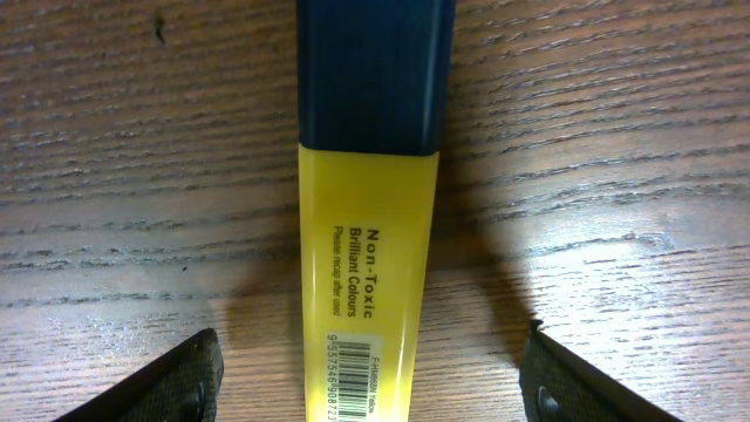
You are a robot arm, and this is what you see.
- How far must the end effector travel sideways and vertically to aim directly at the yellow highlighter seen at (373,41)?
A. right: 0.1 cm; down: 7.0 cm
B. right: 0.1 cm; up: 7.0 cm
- B
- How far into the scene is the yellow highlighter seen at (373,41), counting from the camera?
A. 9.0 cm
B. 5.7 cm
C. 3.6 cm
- B
